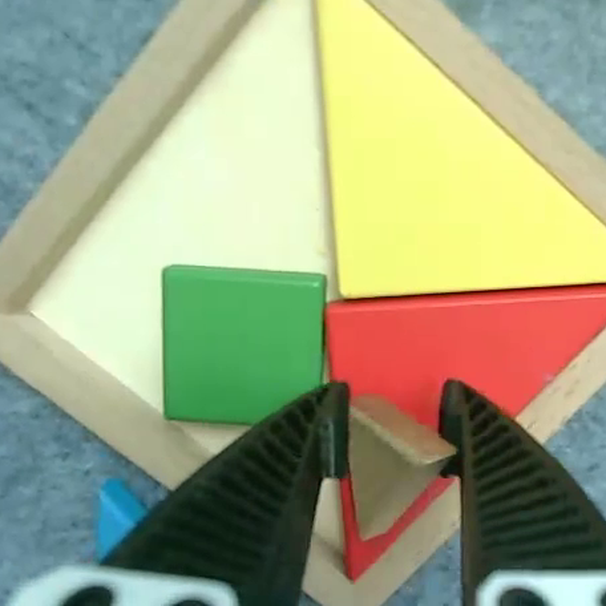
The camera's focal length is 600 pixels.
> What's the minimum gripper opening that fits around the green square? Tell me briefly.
To grasp the green square, the gripper must open about 3.5 centimeters.
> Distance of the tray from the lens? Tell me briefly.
The depth of the tray is 12.7 centimeters.
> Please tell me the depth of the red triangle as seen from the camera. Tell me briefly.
The z-distance from the camera to the red triangle is 13.1 centimeters.
